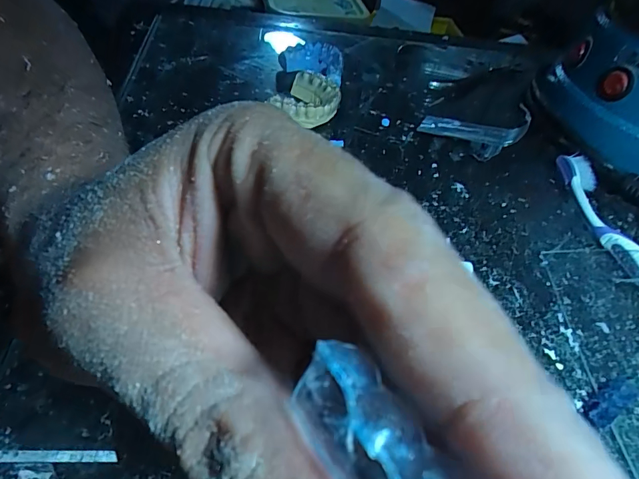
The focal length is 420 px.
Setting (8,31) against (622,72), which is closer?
(8,31)

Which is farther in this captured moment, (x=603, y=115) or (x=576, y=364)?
(x=603, y=115)

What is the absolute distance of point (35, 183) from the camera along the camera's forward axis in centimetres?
13.0

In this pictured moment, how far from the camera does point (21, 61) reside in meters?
0.178

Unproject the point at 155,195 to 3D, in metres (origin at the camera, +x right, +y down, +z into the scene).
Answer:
(-0.033, -0.009, 0.080)

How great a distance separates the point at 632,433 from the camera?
18.5 cm

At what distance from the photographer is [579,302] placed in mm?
228

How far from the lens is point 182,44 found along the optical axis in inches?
13.73

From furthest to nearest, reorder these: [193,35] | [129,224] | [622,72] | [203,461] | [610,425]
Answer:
1. [193,35]
2. [622,72]
3. [610,425]
4. [129,224]
5. [203,461]

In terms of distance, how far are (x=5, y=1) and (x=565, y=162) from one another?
1.168ft

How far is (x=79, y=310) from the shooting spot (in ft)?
0.222

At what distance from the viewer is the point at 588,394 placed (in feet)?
0.641

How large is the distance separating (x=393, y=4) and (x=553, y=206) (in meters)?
0.599

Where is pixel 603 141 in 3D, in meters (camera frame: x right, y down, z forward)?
(0.198, -0.069, 0.310)

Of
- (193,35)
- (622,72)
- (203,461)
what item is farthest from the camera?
(193,35)

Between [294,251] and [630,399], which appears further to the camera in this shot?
[630,399]

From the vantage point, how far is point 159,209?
8.0cm

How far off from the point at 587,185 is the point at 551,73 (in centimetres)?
12.1

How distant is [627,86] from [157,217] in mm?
336

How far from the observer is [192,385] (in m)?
0.060

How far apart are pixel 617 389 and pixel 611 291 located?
0.055 metres

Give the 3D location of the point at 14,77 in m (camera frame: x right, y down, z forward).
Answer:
(-0.139, -0.074, 0.178)
